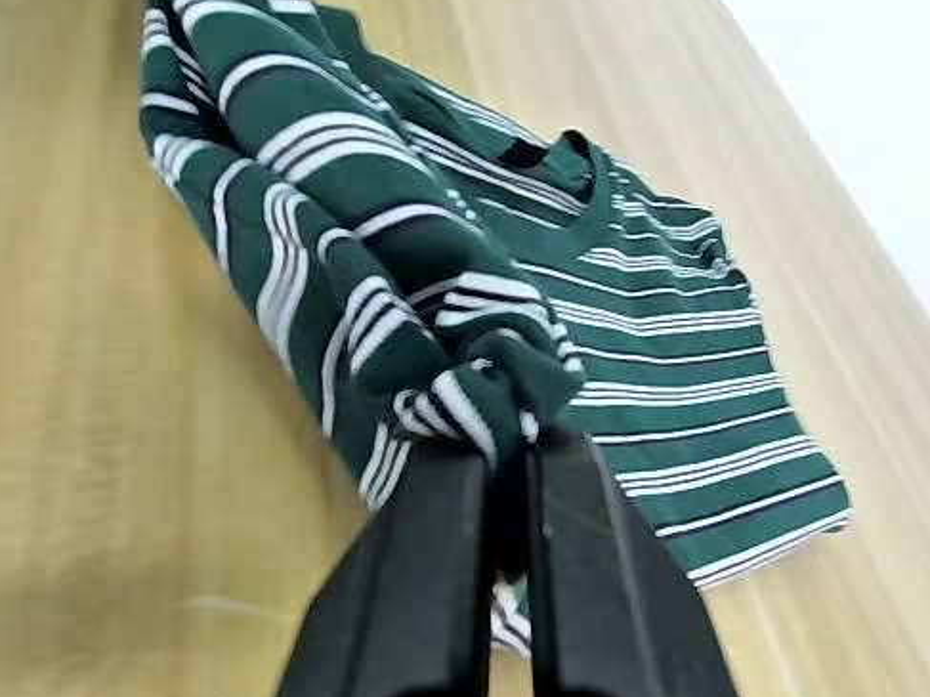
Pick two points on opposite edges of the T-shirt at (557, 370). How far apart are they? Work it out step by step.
True size ≈ 31.4 cm
Edges: (143, 80), (801, 542)
Apparent size = √((801 − 143)² + (542 − 80)²) = 804 px
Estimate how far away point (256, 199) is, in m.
0.146
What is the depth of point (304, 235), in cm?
13.4
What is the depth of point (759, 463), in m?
0.269
